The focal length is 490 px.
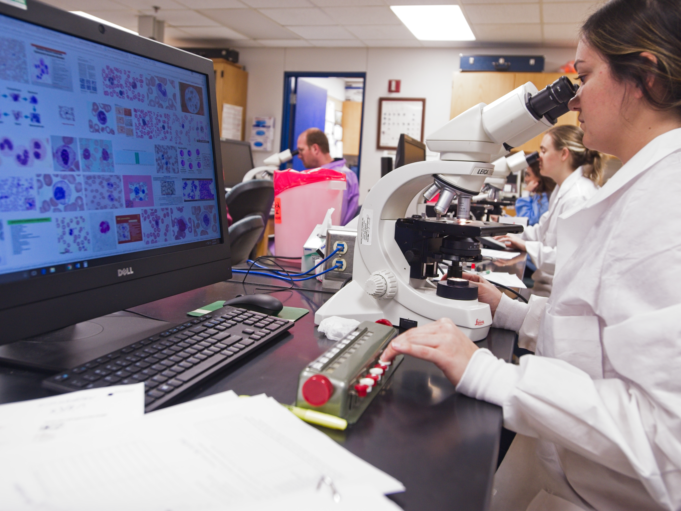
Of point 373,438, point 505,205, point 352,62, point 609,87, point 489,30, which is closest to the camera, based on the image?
point 373,438

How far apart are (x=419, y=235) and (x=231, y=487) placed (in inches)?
28.0

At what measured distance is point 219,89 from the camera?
5673mm

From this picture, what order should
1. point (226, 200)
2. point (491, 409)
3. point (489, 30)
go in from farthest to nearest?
point (489, 30) → point (226, 200) → point (491, 409)

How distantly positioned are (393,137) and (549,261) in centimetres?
349

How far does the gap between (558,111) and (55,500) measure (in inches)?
36.4

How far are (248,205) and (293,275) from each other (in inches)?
44.9

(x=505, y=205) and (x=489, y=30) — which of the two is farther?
(x=489, y=30)

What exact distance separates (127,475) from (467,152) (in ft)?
2.52

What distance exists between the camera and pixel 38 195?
596 millimetres

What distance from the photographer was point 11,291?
0.56 meters

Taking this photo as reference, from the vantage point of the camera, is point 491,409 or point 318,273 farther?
point 318,273

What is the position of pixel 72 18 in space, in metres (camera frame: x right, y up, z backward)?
(-0.34, 0.30, -0.64)

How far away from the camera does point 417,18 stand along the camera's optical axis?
4383 mm

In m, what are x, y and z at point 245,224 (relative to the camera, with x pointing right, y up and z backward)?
(-0.40, 0.13, -2.11)

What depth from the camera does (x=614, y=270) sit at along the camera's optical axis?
2.16ft

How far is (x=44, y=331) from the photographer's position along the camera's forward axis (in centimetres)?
60

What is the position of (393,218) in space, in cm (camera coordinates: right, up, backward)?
(11, 8, -106)

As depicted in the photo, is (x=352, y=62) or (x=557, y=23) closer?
(x=557, y=23)

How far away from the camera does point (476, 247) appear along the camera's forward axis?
3.04ft

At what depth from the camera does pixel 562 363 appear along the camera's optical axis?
25.5 inches

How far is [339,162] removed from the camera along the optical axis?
147 inches

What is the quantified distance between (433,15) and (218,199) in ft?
13.2
